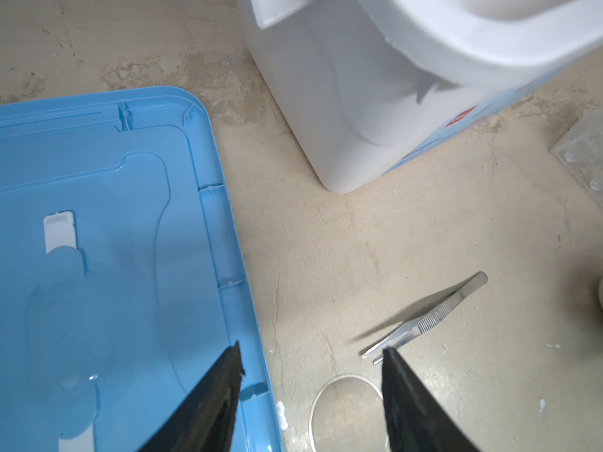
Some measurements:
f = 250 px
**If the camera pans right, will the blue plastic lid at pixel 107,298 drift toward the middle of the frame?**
no

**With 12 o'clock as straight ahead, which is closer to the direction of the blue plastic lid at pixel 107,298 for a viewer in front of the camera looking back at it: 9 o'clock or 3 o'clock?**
3 o'clock

